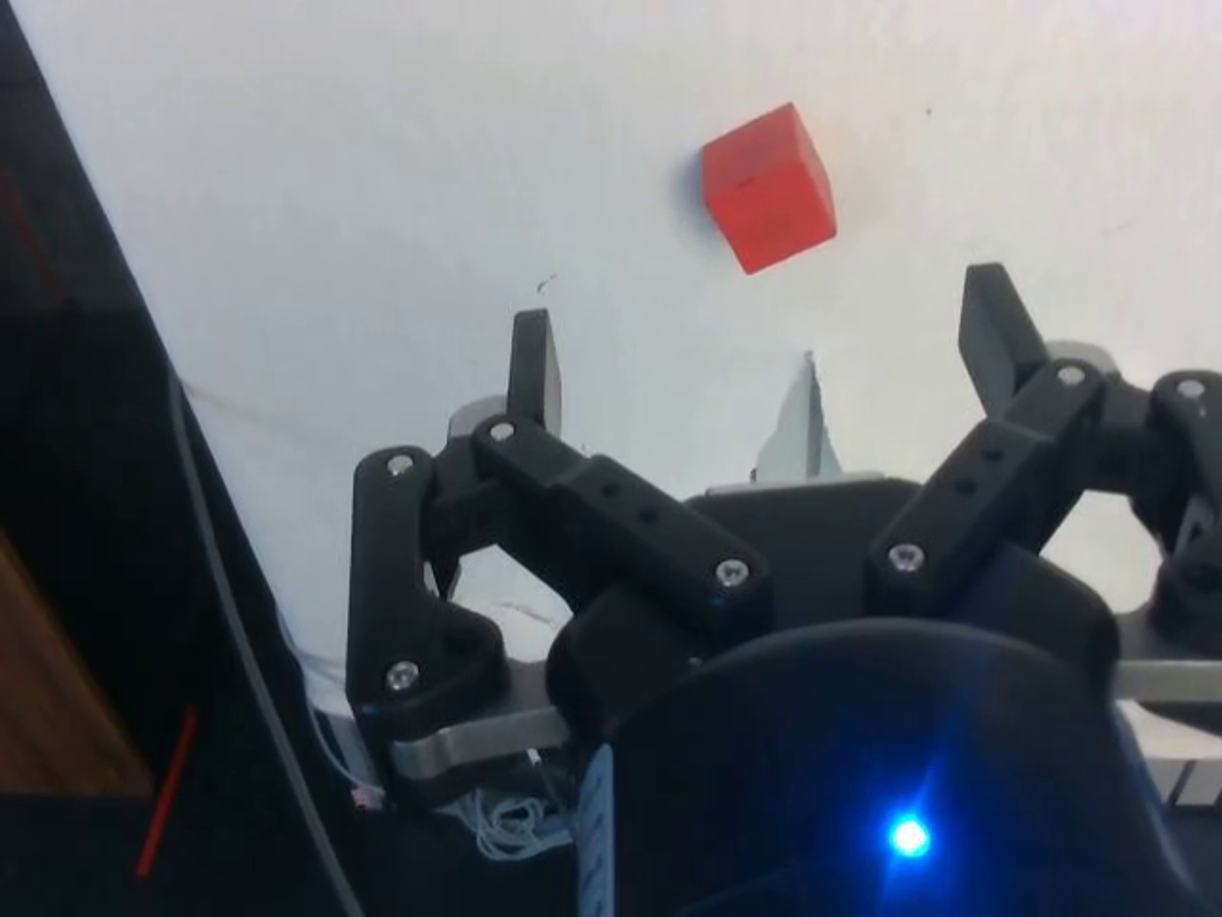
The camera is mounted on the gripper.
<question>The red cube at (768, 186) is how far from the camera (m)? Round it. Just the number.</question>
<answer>0.54</answer>
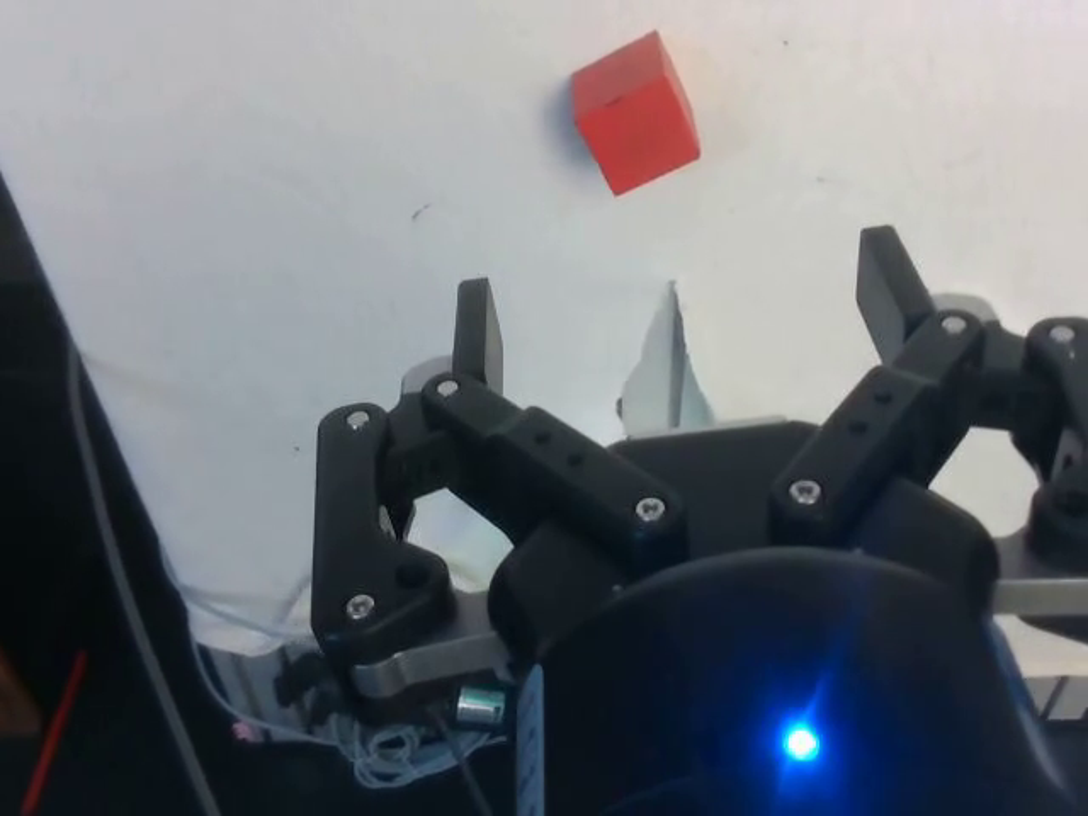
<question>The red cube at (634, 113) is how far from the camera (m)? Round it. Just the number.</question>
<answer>0.50</answer>
